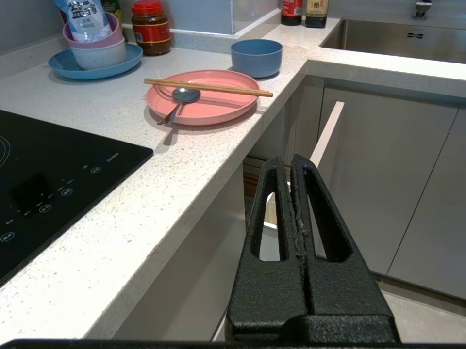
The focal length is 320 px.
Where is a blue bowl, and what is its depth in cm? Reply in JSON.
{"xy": [249, 64], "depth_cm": 63.1}
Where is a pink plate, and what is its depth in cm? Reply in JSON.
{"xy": [219, 105], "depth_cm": 55.4}
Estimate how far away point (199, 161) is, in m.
0.437
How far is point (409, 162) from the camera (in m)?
0.839
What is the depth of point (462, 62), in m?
1.033
